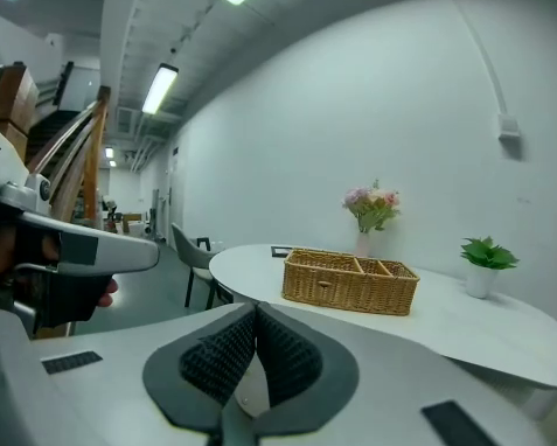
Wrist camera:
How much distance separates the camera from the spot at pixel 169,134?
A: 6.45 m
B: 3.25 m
B: 3.25 m
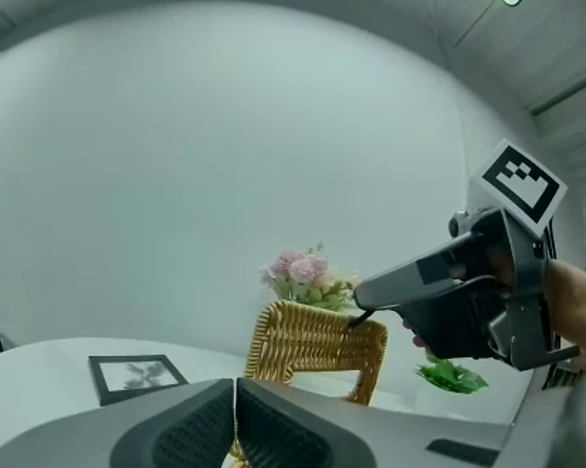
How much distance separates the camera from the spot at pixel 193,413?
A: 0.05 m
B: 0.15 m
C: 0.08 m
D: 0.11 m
A: 0.05 m
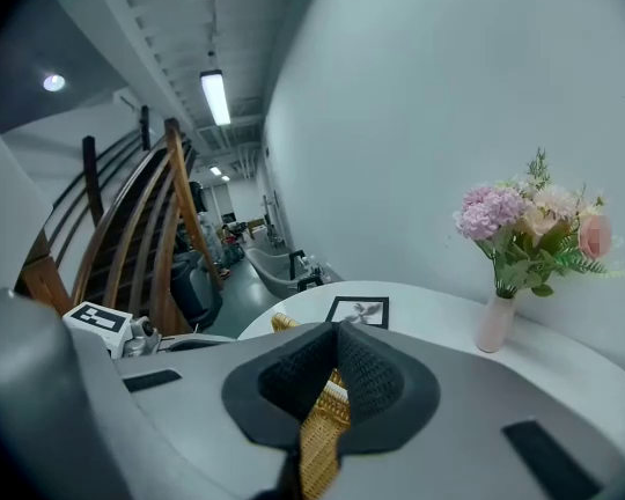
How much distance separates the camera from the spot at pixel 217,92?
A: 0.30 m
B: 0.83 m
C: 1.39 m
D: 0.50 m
C: 1.39 m
